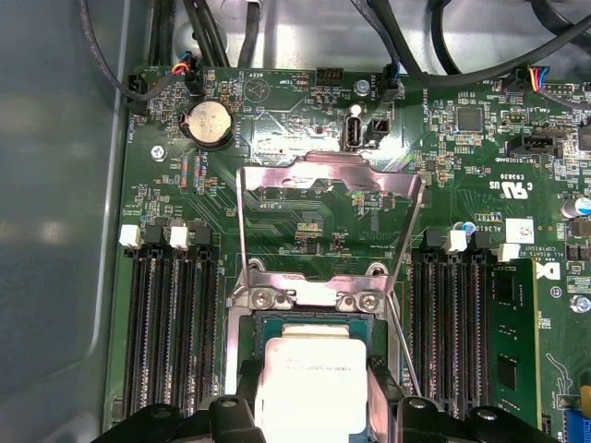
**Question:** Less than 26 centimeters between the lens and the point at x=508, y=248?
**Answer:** Yes

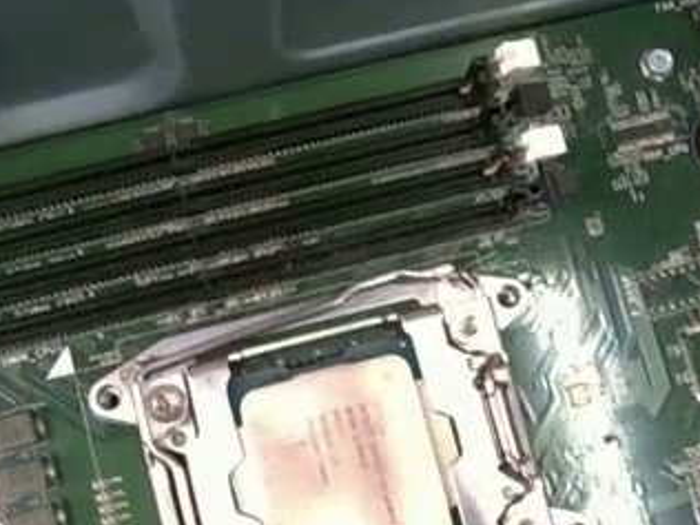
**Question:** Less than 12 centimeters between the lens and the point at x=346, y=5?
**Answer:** No

